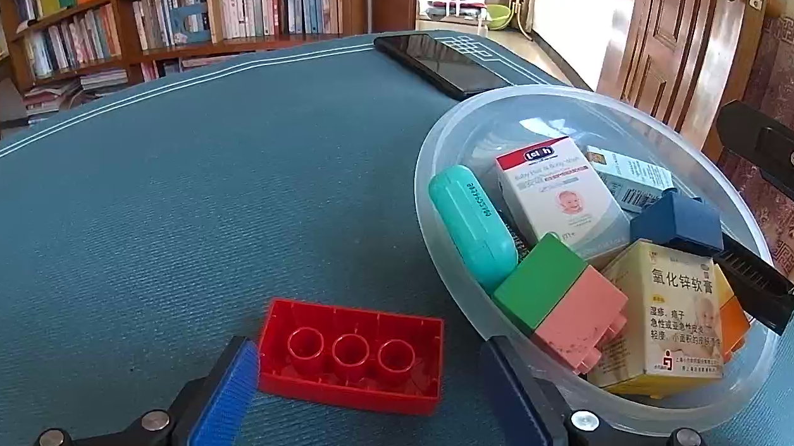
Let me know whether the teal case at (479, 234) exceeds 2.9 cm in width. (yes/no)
No.
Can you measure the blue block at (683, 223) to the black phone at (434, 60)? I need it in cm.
Around 31 cm, point to point.
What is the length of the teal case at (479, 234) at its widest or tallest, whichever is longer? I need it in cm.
Around 4 cm, longest side.
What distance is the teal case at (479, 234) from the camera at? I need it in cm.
The teal case at (479, 234) sits about 11 cm away.
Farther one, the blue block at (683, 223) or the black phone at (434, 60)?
The more distant is the black phone.
